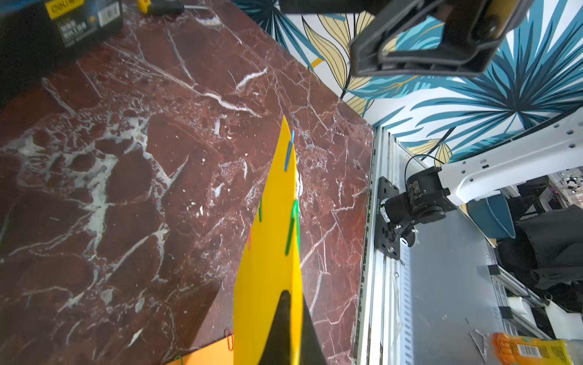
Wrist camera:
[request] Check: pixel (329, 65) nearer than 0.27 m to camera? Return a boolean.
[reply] false
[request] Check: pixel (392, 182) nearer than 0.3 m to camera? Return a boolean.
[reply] false
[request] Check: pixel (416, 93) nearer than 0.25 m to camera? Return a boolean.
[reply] false
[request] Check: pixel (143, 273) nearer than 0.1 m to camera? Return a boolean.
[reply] false
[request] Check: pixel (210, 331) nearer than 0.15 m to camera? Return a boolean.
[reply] false
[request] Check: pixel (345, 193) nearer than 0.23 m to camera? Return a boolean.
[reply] false
